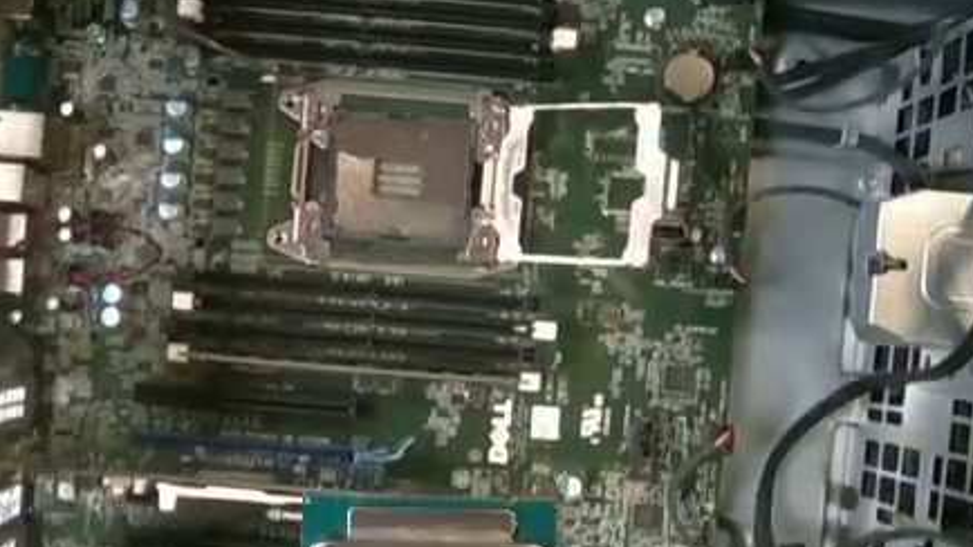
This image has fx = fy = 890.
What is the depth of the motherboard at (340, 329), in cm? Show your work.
Physical span ≈ 28.7 cm
Edges: (32, 317), (729, 346)
Apparent span = √((729 − 32)² + (346 − 317)²) = 698 px
Distance from the camera = focal length × physical span / apparent span = 890 × 28.7 / 698 = 36.6 cm
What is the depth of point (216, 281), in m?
0.36
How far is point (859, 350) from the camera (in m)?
0.38
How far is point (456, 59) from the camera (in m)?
0.36
